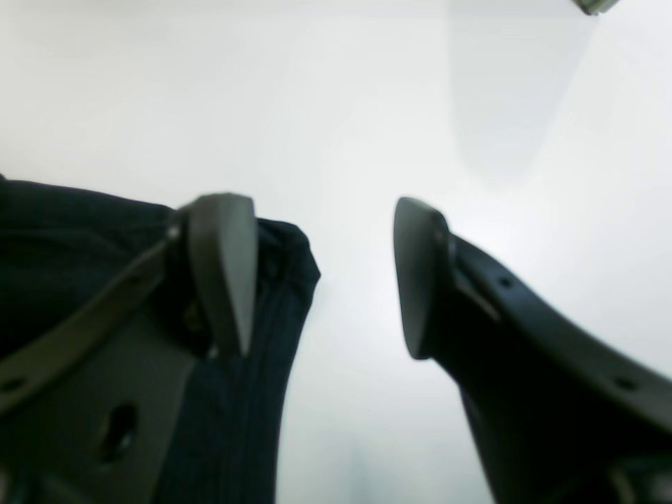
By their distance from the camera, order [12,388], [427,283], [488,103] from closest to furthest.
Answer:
[12,388]
[427,283]
[488,103]

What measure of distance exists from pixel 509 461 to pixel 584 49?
0.43 metres

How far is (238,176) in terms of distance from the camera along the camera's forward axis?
8.77 inches

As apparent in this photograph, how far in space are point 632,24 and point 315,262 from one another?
45.4 centimetres

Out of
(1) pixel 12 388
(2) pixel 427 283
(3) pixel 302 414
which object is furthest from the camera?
(3) pixel 302 414

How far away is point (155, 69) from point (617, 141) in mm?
381

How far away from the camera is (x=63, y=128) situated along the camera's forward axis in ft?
0.64

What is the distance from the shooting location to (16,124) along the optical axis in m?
0.19

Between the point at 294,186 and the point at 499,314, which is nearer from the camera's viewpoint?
the point at 499,314

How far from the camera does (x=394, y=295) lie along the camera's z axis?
23.7cm

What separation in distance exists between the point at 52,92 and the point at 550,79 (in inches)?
14.76

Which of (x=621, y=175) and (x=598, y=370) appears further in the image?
(x=621, y=175)

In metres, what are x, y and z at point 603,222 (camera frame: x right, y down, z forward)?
(0.216, -0.024, 0.317)

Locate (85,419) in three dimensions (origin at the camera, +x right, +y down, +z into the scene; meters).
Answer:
(-0.040, 0.026, 0.059)

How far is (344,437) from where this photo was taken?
8.07 inches

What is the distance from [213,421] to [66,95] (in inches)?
7.41

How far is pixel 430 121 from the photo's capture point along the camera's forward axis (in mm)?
283

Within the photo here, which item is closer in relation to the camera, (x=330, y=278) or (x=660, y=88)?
(x=330, y=278)

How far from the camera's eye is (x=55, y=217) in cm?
18.2

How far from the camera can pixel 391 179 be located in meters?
0.26

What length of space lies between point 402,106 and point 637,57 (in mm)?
303

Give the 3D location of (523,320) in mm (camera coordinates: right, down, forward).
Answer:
(32, 12, 67)

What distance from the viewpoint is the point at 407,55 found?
29.3cm
